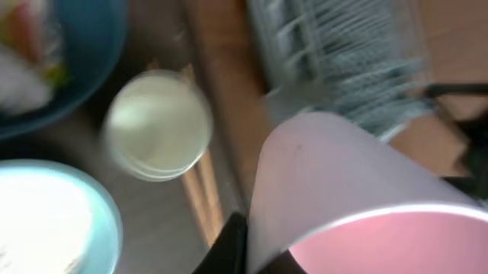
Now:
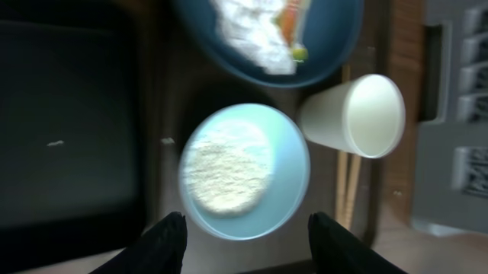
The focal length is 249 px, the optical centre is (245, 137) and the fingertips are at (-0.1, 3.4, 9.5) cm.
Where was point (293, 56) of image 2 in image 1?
[46, 78]
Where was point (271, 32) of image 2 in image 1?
out of view
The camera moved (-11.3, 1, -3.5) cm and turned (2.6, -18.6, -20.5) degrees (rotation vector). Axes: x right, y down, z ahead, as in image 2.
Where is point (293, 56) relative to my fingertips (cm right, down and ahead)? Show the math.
Match in image 1: (46, 78)
Lens distortion: small
Without the rotation = (46, 78) rotated by (-2.6, 18.6, 20.5) degrees = (178, 56)
Disparity in x = 178 - 293 = -115 px
Pixels from centre = 178 - 245 = -67 px
Depth = (focal length * move right - pixels from centre * move ahead) / disparity = (249 * (-11.3) - (-67) * (-3.5)) / (-115) = (-2813.7 - 234.5) / (-115) = -3048.2 / (-115) = 26.5 cm
Right of the camera = (x - centre x) * depth / focal length = (293 - 245) * 26.5 / 249 = 5.1 cm
Down from the camera = (y - centre y) * depth / focal length = (56 - 137) * 26.5 / 249 = -8.6 cm
Offset = (right, down, depth) - fingertips = (5.1, -8.6, 26.5) - (-0.1, 3.4, 9.5) = (5.2, -12.0, 17.0) cm
Between the fingers? no
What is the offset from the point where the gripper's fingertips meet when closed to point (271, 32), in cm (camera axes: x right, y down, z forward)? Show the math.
Match in image 1: out of view, so can't triangulate
Estimated depth ~ 23.9 cm
Right of the camera ~ 2.4 cm
Down from the camera ~ -10.2 cm
Offset = (right, down, depth) - fingertips = (2.4, -10.2, 23.9) - (-0.1, 3.4, 9.5) = (2.5, -13.6, 14.4) cm
Between the fingers? no
